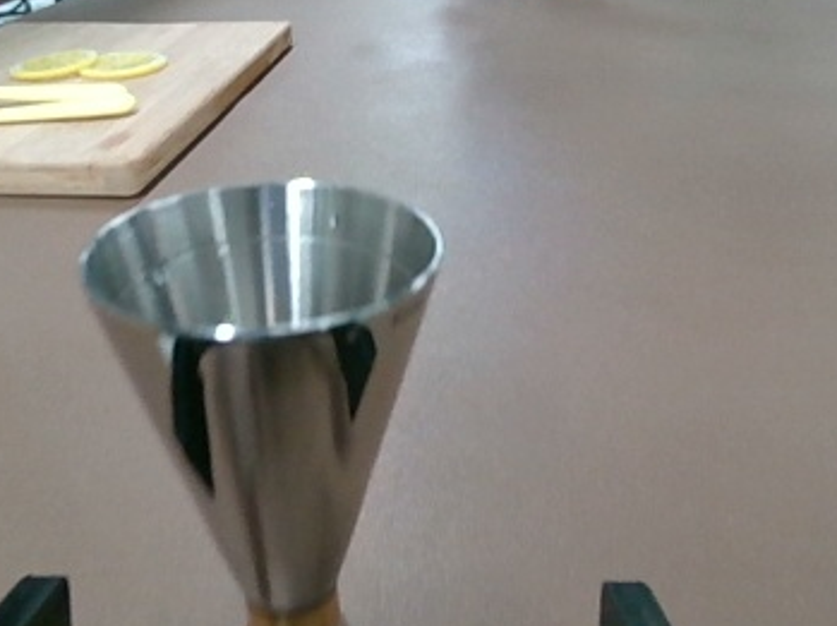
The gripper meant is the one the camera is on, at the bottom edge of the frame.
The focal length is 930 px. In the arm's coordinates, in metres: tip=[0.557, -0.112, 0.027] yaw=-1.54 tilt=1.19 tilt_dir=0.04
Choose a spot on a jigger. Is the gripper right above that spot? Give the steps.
Jigger: at (257, 308)
Spot straight below the gripper: (338, 599)
Gap right in the image: about -0.007 m
Gap up in the image: about -0.001 m
Image right, in the arm's axes = (cos(yaw), sin(yaw)) = (cos(-1.54), sin(-1.54)) = (0.031, -1.000)
Image up, in the arm's axes = (-sin(yaw), cos(yaw)) = (1.000, 0.031)
Move = gap right * image right + gap up * image up = -0.007 * (0.031, -1.000) + (-0.001) * (1.000, 0.031) = (-0.001, 0.007) m
Goal = tip + move = (0.557, -0.112) + (-0.001, 0.007) = (0.556, -0.105) m
Length of the move = sqrt((-0.001)^2 + 0.007^2) = 0.007 m
Lined up (within 0.02 m)? 0.007 < 0.02, so yes
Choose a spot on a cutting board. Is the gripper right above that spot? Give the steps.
Cutting board: at (113, 154)
Spot straight below the gripper: (338, 599)
Gap right in the image: about -0.127 m
Gap up in the image: about 0.304 m
Image right, in the arm's axes = (cos(yaw), sin(yaw)) = (cos(-1.54), sin(-1.54)) = (0.031, -1.000)
Image up, in the arm's axes = (-sin(yaw), cos(yaw)) = (1.000, 0.031)
Move = gap right * image right + gap up * image up = -0.127 * (0.031, -1.000) + 0.304 * (1.000, 0.031) = (0.300, 0.136) m
Goal = tip + move = (0.557, -0.112) + (0.300, 0.136) = (0.857, 0.024) m
Length of the move = sqrt(0.300^2 + 0.136^2) = 0.329 m
Lined up (within 0.02 m)? 0.329 >= 0.02, so no
